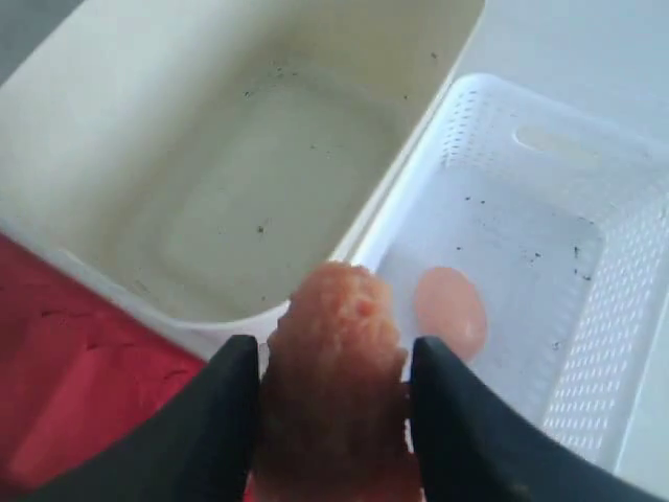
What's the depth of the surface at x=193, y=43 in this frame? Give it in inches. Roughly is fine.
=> 13
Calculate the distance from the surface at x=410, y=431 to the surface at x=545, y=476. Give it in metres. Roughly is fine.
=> 0.05
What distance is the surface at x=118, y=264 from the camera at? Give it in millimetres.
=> 354
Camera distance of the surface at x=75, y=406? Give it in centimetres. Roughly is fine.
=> 31
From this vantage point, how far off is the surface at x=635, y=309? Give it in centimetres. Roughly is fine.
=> 27
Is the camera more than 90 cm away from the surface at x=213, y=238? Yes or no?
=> no
